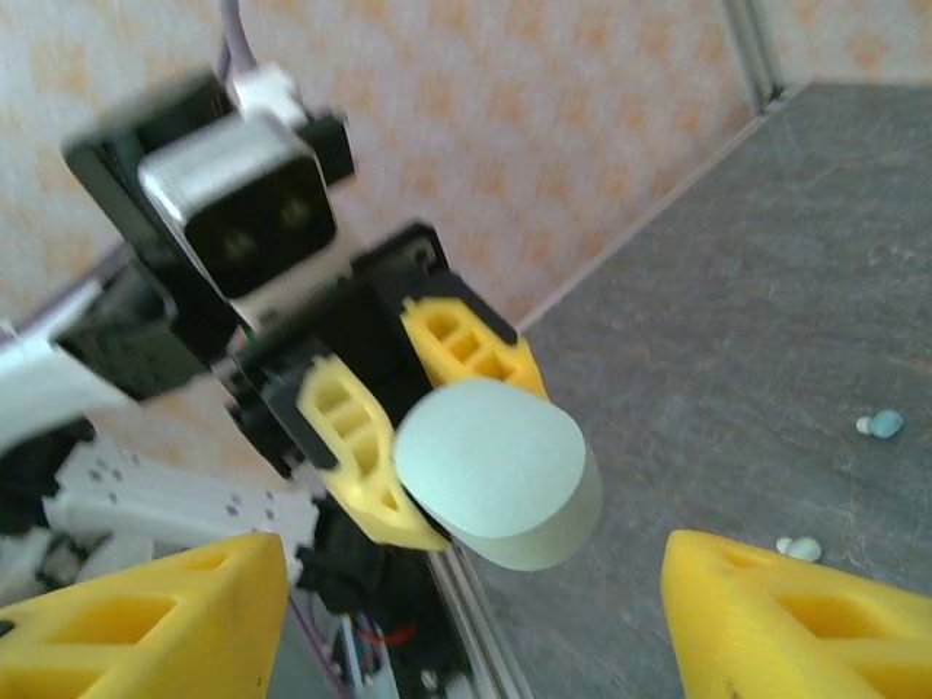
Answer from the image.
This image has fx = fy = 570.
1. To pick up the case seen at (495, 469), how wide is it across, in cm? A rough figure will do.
The case seen at (495, 469): about 4cm.
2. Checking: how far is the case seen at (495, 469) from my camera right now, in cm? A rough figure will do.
Its depth is about 14cm.
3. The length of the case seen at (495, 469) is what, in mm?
It's about 59mm long.
